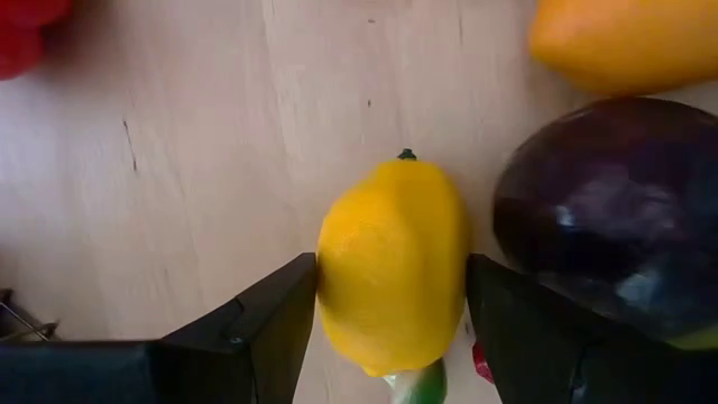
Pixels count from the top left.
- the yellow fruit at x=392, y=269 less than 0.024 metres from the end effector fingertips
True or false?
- true
